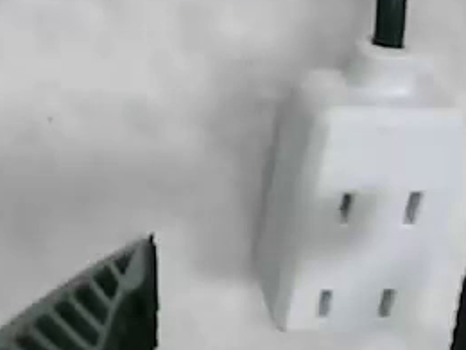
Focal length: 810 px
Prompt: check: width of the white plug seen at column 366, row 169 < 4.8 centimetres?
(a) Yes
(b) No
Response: (a) Yes

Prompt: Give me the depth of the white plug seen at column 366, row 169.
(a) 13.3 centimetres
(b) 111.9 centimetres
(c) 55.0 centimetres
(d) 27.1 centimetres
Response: (a) 13.3 centimetres

